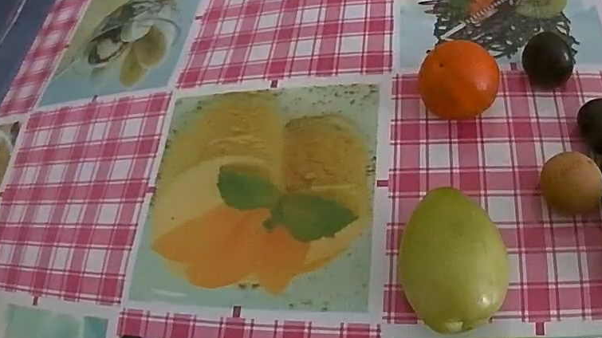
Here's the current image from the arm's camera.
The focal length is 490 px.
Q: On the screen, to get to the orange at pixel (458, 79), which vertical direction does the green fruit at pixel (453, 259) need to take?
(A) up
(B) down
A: (A)
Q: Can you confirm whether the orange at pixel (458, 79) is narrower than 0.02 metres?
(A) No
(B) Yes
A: (A)
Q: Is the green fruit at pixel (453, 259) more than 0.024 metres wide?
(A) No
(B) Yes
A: (B)
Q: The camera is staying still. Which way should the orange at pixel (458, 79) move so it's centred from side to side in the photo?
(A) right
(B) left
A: (B)
